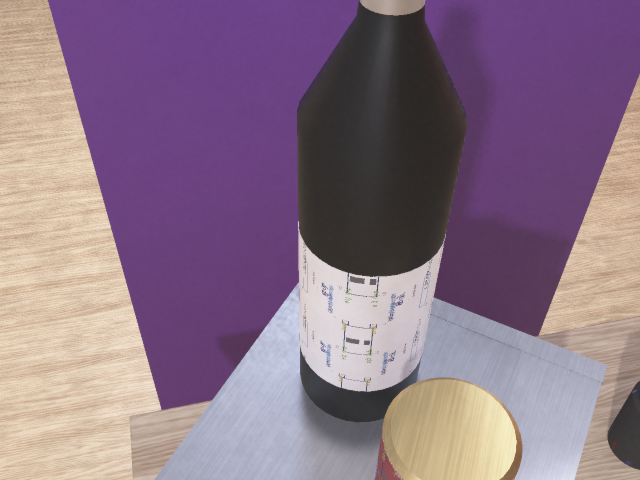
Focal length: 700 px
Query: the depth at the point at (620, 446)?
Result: Roughly 73.7 centimetres from the viewpoint.
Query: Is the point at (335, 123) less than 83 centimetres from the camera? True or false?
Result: true
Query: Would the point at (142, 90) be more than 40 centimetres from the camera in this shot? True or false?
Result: true
